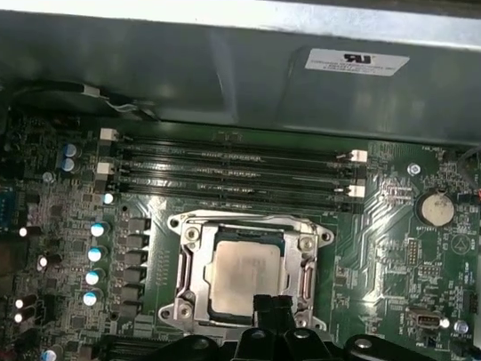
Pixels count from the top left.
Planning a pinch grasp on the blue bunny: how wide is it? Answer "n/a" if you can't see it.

n/a

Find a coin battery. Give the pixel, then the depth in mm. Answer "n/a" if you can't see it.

435,209, 213 mm

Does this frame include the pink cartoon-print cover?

No

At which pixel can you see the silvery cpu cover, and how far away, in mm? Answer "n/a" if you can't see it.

189,265, 213 mm

